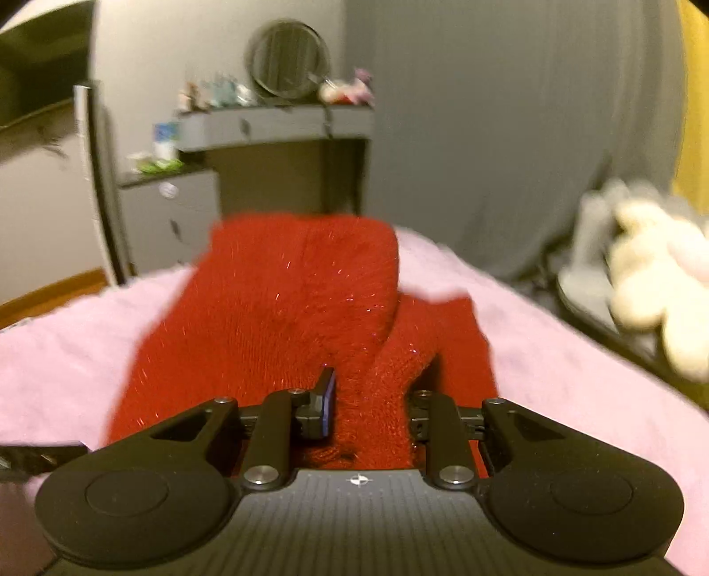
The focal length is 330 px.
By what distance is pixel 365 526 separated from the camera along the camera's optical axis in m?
0.044

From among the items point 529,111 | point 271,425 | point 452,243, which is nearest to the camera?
point 271,425

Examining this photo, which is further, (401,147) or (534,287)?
(401,147)

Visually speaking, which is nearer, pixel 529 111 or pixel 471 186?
pixel 529 111

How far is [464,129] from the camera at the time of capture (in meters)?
1.087

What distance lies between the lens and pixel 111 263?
3.849 feet

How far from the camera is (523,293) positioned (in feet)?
3.643

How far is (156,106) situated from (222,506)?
5.542 ft

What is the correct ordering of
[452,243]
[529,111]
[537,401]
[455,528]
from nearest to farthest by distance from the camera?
1. [455,528]
2. [537,401]
3. [529,111]
4. [452,243]

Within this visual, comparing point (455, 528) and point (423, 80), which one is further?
point (423, 80)

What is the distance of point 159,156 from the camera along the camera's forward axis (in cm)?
121.9

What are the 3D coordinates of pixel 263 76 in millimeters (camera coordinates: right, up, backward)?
(-479, 1123, -1349)

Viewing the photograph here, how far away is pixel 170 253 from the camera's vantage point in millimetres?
1188

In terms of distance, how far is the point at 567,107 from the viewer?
75.5 cm

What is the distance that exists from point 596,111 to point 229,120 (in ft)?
4.259

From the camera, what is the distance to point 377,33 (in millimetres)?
1231

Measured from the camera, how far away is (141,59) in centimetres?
96.1

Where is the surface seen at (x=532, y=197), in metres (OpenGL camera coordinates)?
(0.586, 0.341, -0.966)

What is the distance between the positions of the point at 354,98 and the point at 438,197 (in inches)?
29.75

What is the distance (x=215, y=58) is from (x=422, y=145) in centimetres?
108.5

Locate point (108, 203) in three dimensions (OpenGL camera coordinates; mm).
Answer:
(-1063, 406, -1073)

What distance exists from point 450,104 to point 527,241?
60.4 cm

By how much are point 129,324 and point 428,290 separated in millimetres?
386
